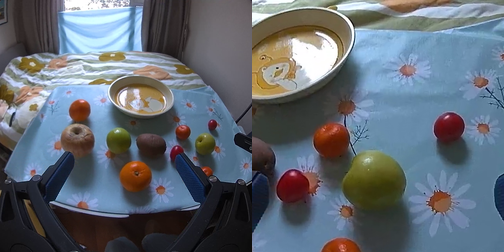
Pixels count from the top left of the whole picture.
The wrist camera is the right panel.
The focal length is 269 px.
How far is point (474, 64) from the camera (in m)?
0.360
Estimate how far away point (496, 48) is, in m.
0.381
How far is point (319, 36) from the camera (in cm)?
40.2
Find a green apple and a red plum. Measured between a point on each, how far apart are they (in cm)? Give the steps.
Green apple: at (374, 178), depth: about 21.1 cm
Red plum: at (292, 185), depth: about 23.1 cm
Gap in the image plane: about 7.8 cm
Depth gap = 23.1 - 21.1 = 2.0 cm
Distance = sqrt(gap in the image plane^2 + depth gap^2) = sqrt(7.8^2 + 2.0^2) = 8.1 cm
